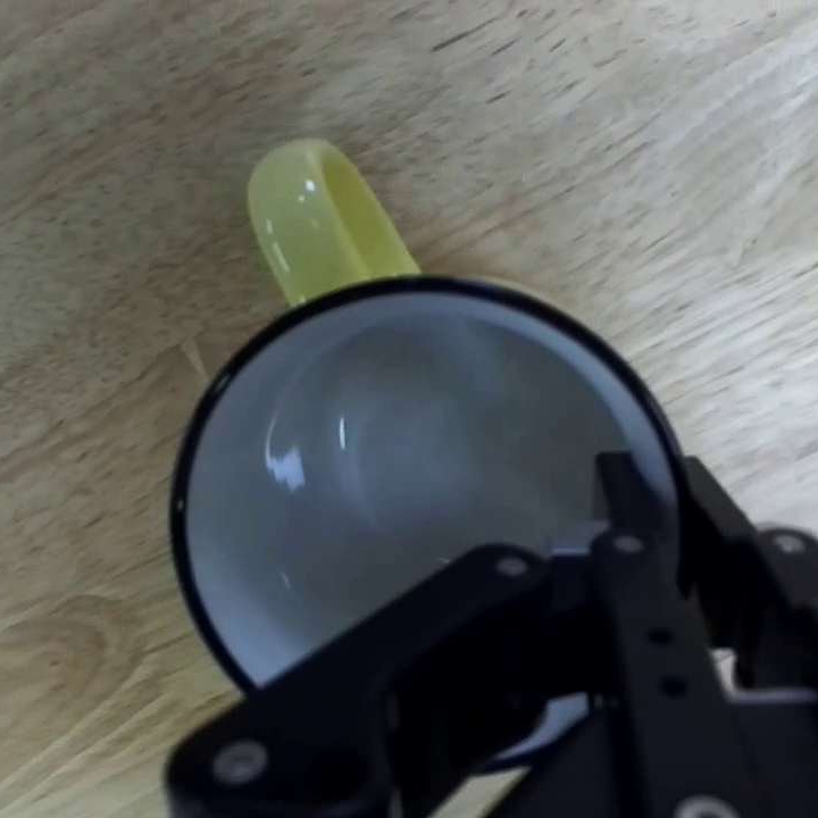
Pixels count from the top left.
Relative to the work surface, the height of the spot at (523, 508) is 0.033 m.
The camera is 0.236 m above the work surface.
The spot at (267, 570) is 0.065 m above the work surface.
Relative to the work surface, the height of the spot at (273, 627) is 0.070 m.
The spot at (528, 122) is 0.000 m above the work surface.
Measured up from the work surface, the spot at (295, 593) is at 0.062 m.
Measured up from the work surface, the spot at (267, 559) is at 0.064 m.
